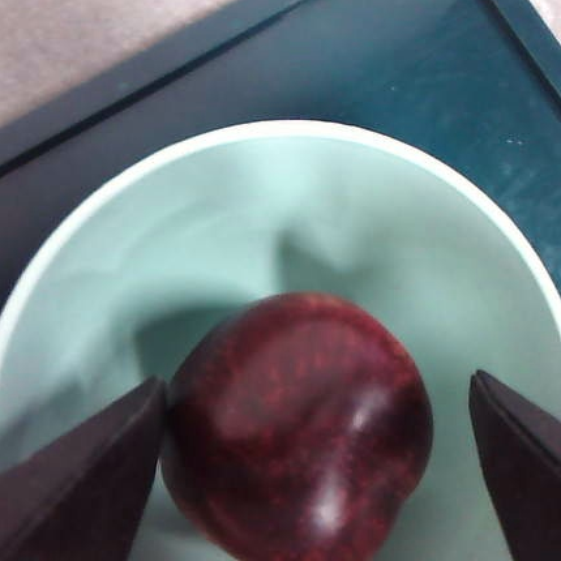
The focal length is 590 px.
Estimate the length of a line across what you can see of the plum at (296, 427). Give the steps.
Real size ≈ 5.2 cm
Edge pixels: (165, 427), (432, 427)
Apparent size = 432 - 165 = 267 px
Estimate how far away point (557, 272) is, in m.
0.196
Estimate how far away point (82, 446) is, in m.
0.092
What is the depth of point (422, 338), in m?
0.164
